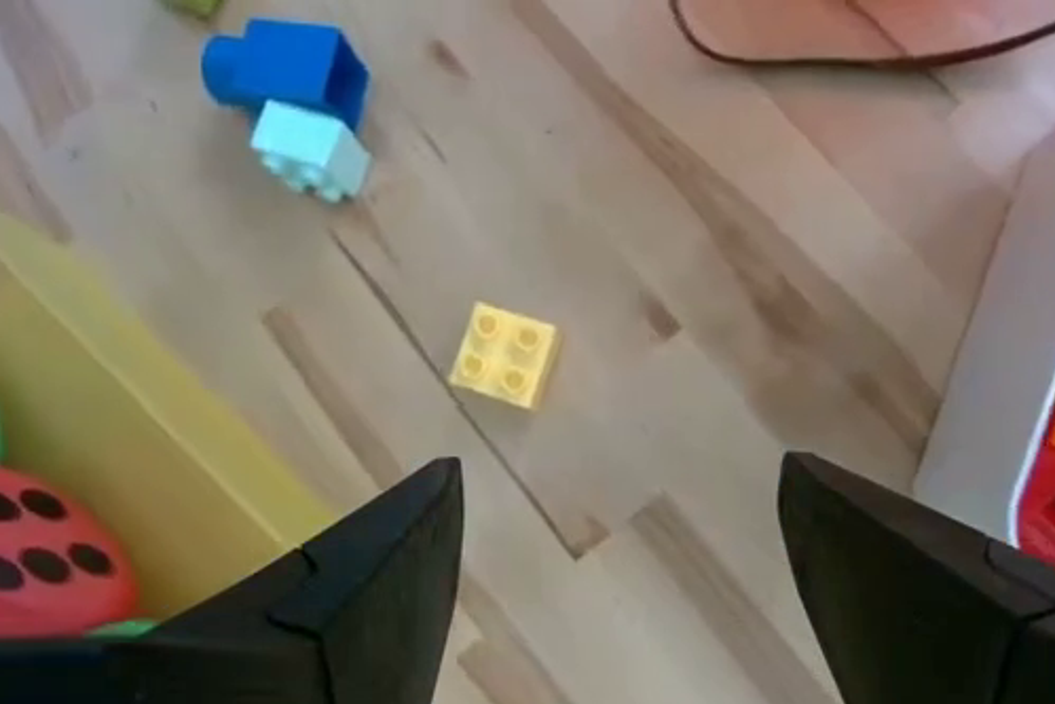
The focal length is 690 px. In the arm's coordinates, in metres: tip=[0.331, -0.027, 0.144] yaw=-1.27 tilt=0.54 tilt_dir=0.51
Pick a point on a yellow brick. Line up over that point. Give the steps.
Yellow brick: at (506, 352)
Going straight down, the gripper lands at: (651, 494)
Error right in the picture ~ -0.052 m
Error up in the picture ~ 0.051 m
Picture right, in the arm's axes = (cos(yaw), sin(yaw)) = (cos(-1.27), sin(-1.27)) = (0.296, -0.955)
Picture up, in the arm's axes = (-sin(yaw), cos(yaw)) = (0.955, 0.296)
Move = error right * picture right + error up * picture up = -0.052 * (0.296, -0.955) + 0.051 * (0.955, 0.296) = (0.033, 0.065) m
New position = tip + move = (0.331, -0.027) + (0.033, 0.065) = (0.364, 0.038) m
Length of the move = sqrt(0.033**2 + 0.065**2) = 0.073 m
Already lined up (within 0.02 m)? 0.073 >= 0.02, so no
